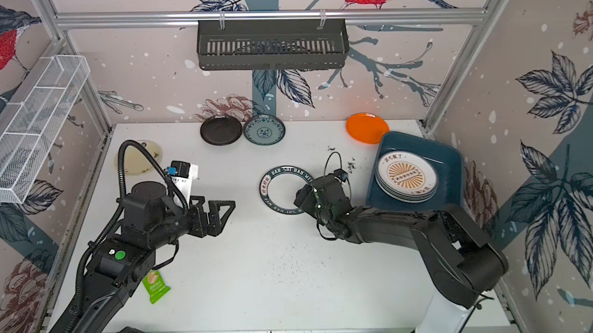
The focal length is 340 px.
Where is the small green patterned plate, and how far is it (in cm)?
(261, 128), 121.1 cm
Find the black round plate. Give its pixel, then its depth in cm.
(219, 130), 130.2 cm
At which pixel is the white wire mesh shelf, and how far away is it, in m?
(4, 175), 0.706 m
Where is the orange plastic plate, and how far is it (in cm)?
(369, 128), 120.5 cm
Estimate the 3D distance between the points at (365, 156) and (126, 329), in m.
0.85
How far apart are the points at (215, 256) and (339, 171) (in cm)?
40.1
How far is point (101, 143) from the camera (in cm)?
124.2
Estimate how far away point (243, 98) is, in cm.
119.3
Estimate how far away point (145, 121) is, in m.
1.25
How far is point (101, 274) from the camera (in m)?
0.51
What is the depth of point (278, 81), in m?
1.14
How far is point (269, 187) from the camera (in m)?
1.05
